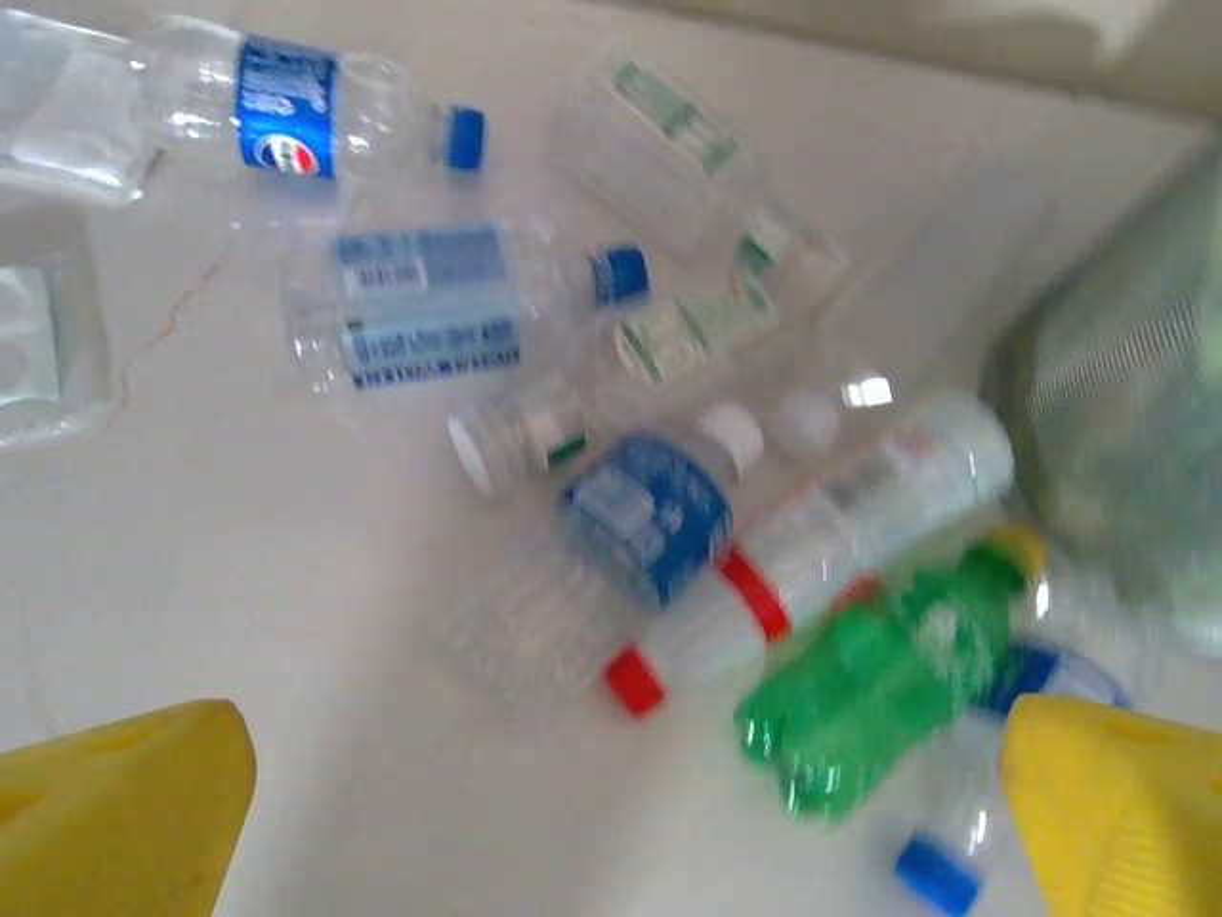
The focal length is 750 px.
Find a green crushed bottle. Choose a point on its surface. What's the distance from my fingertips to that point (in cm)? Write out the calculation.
Where the fingertips would meet: pixel (624, 737), depth ≈ 9.4 cm
Green crushed bottle: pixel (879, 690), depth ≈ 29.0 cm
Forward = object depth - fingertip depth = 29.0 - 9.4 = 19.6 cm
Right of the fingertips ≈ 10.2 cm
Down from the fingertips ≈ 5.5 cm
Distance = √(forward² + right² + down²) = √(19.6² + 10.2² + 5.5²) = 22.8 cm
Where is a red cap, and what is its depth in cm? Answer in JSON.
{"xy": [636, 682], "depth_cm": 30.0}
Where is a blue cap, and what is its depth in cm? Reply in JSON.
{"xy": [466, 138], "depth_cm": 37.6}
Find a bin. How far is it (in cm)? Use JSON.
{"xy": [1127, 442], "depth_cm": 31.2}
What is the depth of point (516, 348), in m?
0.340
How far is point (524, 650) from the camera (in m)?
0.315
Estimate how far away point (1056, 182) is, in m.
0.480
